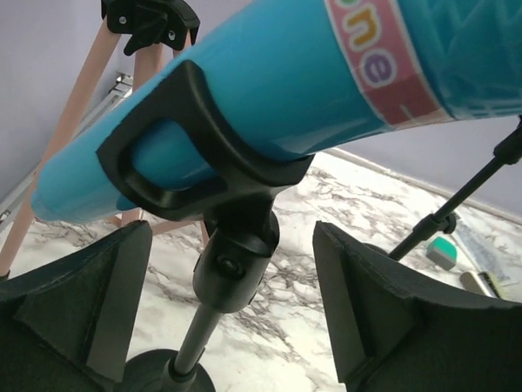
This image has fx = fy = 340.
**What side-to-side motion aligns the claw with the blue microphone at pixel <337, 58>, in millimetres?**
Right by 21 mm

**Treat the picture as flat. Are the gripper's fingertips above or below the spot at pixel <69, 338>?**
Above

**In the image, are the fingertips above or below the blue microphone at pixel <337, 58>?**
Below

